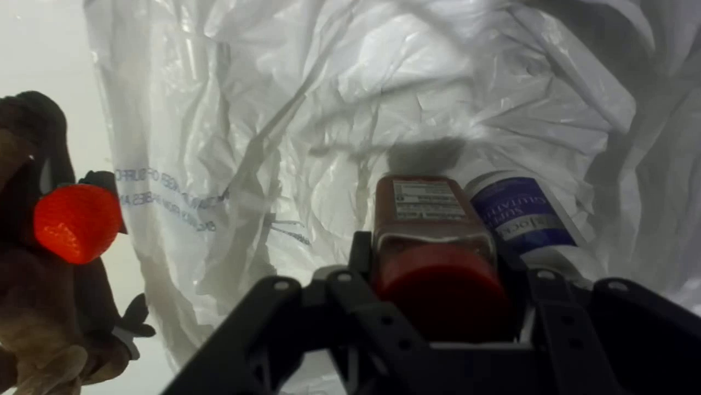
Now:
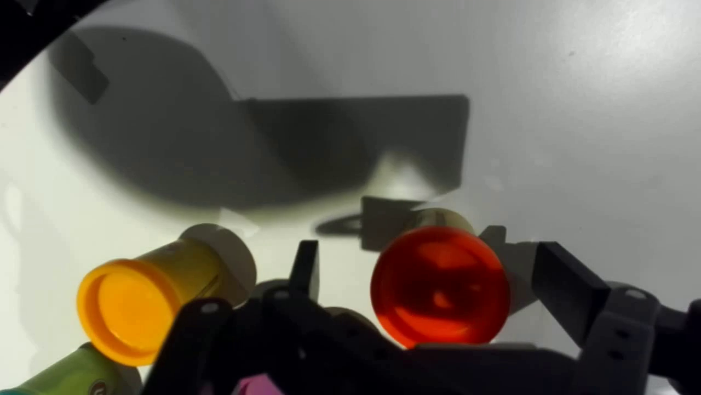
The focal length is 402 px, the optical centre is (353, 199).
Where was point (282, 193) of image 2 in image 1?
out of view
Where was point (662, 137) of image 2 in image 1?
out of view
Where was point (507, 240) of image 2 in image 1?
out of view
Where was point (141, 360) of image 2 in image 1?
out of view
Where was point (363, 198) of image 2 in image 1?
out of view
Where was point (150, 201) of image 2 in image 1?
out of view
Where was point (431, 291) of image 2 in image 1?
out of view
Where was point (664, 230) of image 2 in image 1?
out of view
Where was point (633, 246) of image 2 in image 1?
out of view
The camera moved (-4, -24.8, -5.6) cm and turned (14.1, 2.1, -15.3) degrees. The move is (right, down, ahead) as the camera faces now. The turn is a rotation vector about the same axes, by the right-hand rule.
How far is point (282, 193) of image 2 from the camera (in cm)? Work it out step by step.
Same point in image 1: out of view, so can't triangulate
Depth: about 21.0 cm
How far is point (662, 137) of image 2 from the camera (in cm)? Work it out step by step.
Same point in image 1: out of view, so can't triangulate
Depth: about 16.8 cm
